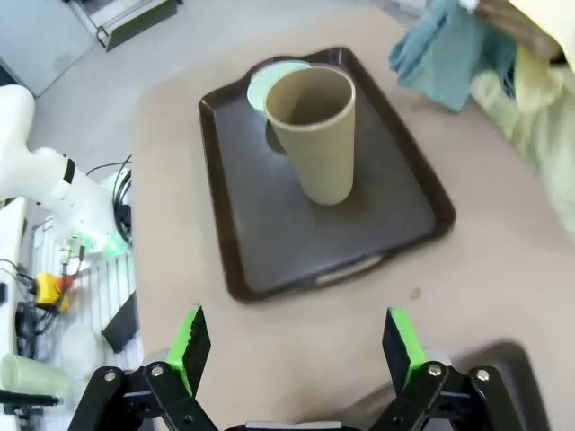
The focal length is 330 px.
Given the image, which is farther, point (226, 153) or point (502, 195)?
point (226, 153)

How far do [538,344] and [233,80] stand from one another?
0.647 m

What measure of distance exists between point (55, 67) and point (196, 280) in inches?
159.30

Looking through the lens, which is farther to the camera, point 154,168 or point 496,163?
point 154,168

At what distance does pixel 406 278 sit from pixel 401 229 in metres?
0.060

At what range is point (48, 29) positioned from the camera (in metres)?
2.406

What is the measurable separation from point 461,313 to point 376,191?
0.184 meters

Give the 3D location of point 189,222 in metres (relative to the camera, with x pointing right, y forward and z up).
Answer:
(-0.149, 0.460, 0.000)

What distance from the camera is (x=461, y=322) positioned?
0.319 meters

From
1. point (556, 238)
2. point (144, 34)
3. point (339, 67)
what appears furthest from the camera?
point (144, 34)

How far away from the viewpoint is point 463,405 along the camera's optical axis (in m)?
0.083

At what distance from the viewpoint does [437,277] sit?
34.7 cm

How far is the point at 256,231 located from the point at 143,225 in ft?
0.647

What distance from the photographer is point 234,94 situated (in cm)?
54.0

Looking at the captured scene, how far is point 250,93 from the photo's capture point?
0.468m

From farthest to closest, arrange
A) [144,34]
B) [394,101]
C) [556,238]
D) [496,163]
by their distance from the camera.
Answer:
[144,34], [394,101], [496,163], [556,238]

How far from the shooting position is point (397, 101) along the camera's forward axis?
46.7 cm

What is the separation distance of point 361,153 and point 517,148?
0.779 feet

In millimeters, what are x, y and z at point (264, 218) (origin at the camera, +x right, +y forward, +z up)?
(-35, 424, 5)

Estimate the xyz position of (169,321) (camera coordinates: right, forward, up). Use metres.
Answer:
(-0.162, 0.399, -0.131)

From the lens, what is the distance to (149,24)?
2730 millimetres

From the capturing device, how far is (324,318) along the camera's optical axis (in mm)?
359

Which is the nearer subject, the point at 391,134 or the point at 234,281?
the point at 234,281
